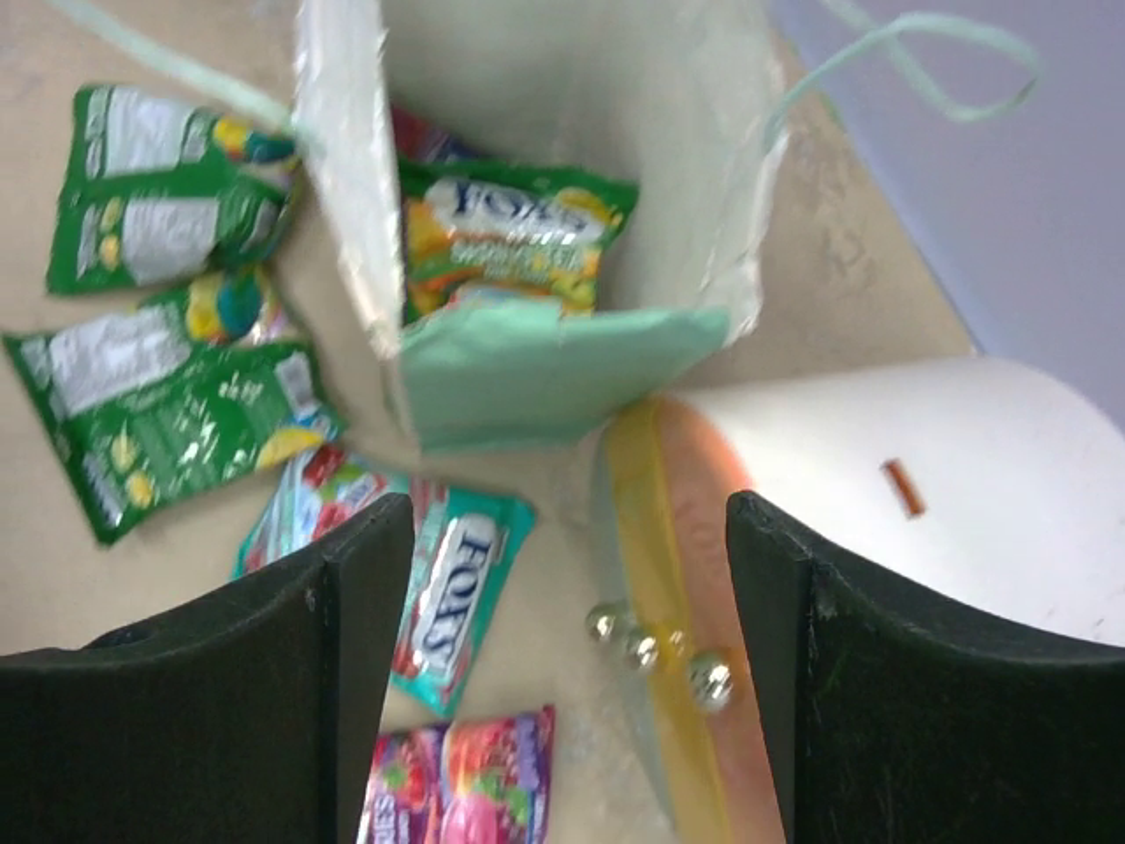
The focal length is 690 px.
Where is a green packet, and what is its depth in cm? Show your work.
Position in the image: (166, 403)
Edge pixels: (52, 442), (298, 326)
Size in pixels = sqrt((298 - 52)^2 + (442 - 326)^2) = 272 px
Real size ≈ 15.0 cm
Depth = focal length * real size / size in pixels = 690 * 15.0 / 272 = 38.1 cm
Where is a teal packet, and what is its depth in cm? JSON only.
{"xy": [470, 535], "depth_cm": 42.1}
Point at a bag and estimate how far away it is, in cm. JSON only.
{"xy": [658, 95], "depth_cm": 33.3}
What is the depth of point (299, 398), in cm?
41.4
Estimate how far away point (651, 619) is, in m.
0.330
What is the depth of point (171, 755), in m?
0.061
